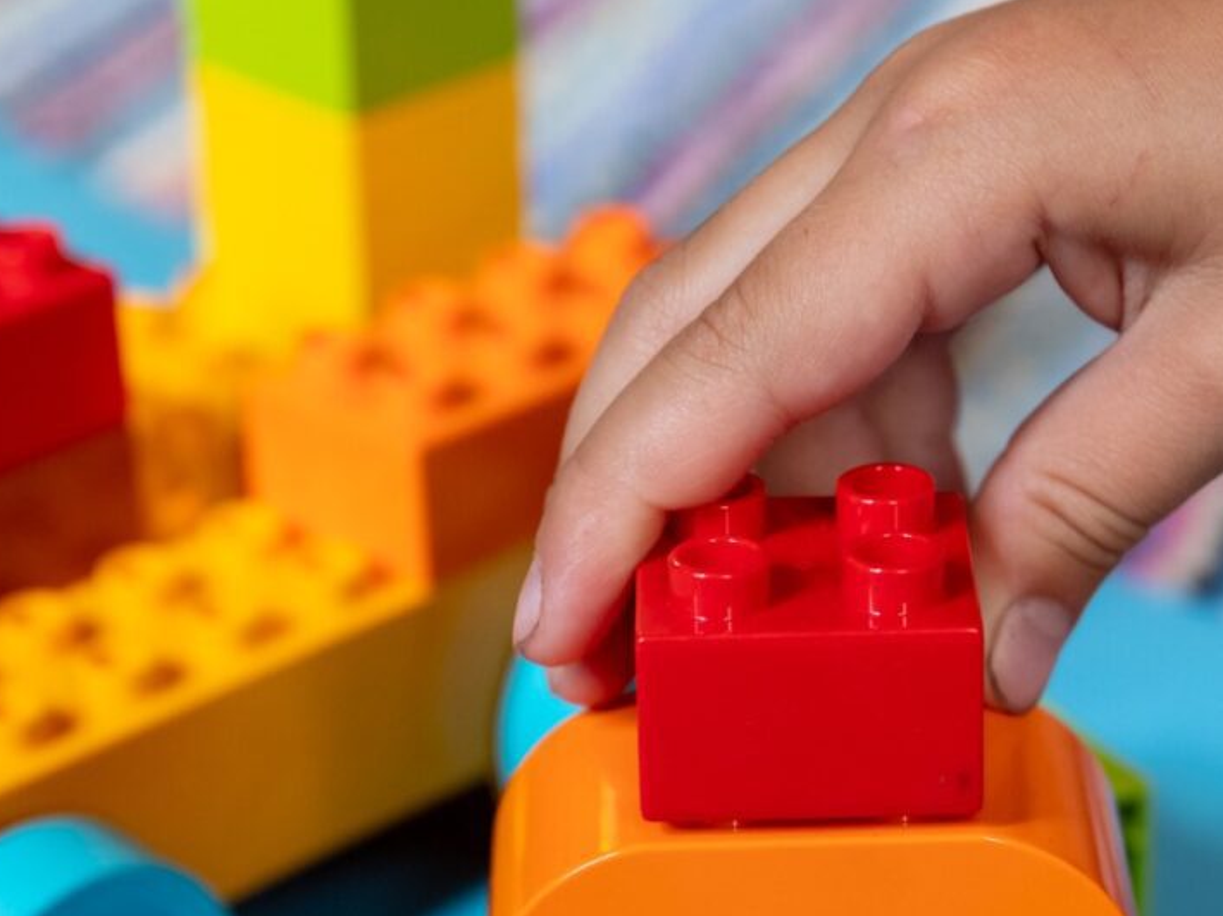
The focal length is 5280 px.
**Question:** I'd like the distance from the camera to the orange arch block near (x=808, y=897). Reply in plain English.
**Answer:** It's 48.4 cm away.

**Question:** What's the length of the vector from the orange arch block near (x=808, y=897) to the spot at (x=298, y=453)? Reply in plain English.
**Answer:** That's roughly 12.3 cm.

**Question:** Between the spot at (x=47, y=796) and the spot at (x=371, y=112), what's the distance? Reply in plain English.
**Answer:** Around 10.5 cm.

**Question:** What's the depth to the spot at (x=47, y=796)? Reply in plain English.
**Answer:** 54.9 cm.

**Question:** Estimate how far from the lens the spot at (x=298, y=453) is. Reply in plain English.
**Answer:** 58.4 cm, roughly.

**Question:** What's the z-distance of the spot at (x=371, y=112) from the camera? Reply in plain English.
**Answer:** Roughly 60.9 cm.

**Question:** In this photo, does the spot at (x=455, y=369) lie less than 24 cm from the point the shot was taken from? Yes or no?
**Answer:** no

